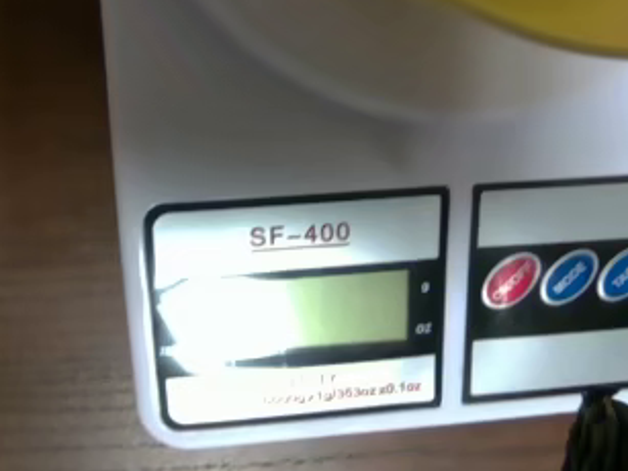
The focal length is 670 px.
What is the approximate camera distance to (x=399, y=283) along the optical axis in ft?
0.514

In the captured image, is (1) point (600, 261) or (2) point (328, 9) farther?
(1) point (600, 261)

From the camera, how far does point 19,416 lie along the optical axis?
167mm

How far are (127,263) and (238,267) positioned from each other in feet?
0.080

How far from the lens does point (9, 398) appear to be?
16.5 cm

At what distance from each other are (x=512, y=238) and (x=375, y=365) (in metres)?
0.044

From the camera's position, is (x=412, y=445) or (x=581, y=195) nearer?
(x=581, y=195)

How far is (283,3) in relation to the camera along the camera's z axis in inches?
4.94

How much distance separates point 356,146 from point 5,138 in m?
0.084

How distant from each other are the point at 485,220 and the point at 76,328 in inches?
4.06

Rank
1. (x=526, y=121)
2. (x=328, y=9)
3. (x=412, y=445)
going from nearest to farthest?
(x=328, y=9) → (x=526, y=121) → (x=412, y=445)

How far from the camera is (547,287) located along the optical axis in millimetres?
164

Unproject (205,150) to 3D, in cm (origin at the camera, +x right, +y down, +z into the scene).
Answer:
(-2.3, -1.8, 14.0)

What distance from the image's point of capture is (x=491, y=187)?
15.4 cm

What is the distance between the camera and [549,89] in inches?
5.55

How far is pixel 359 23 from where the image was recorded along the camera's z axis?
0.128 metres

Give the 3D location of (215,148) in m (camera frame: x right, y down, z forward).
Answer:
(-0.021, -0.019, 0.140)

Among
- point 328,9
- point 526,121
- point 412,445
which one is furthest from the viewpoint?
point 412,445

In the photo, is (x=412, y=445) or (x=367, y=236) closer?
(x=367, y=236)

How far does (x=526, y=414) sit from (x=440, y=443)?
0.086 feet

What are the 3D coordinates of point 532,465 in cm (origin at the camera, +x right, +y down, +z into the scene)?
(6.1, 6.4, 19.4)

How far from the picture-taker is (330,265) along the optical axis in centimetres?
15.2

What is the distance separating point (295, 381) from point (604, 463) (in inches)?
3.24
